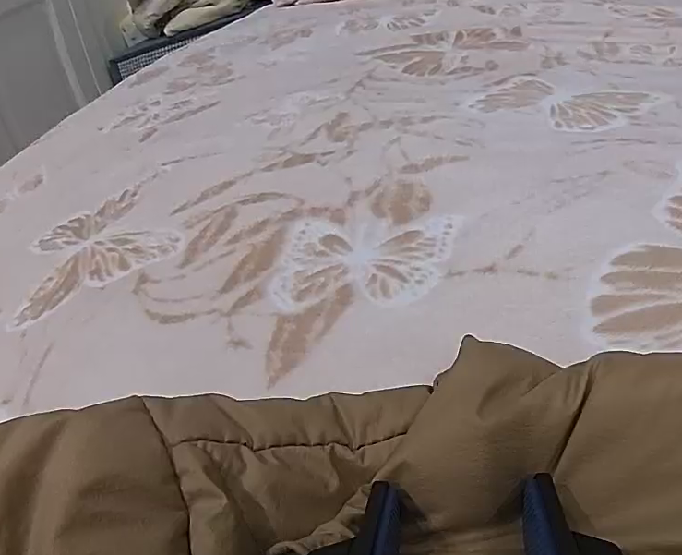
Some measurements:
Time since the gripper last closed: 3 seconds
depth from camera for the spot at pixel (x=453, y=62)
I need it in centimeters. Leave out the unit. 40
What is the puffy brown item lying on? It is lying on a pale pink cover with a butterfly and leaf pattern.
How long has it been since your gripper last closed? It has been 3 seconds since my gripper last closed.
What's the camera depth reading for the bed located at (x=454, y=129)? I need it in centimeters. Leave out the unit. 28
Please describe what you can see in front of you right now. I see a puffy brown padded item near my dark gripper fingers, on a pale pink bed cover patterned with tan butterflies and leaves, with a pale door-like panel and some folded fabric in the background.
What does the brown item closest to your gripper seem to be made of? It seems to be made of smooth, padded fabric with stitched seams.
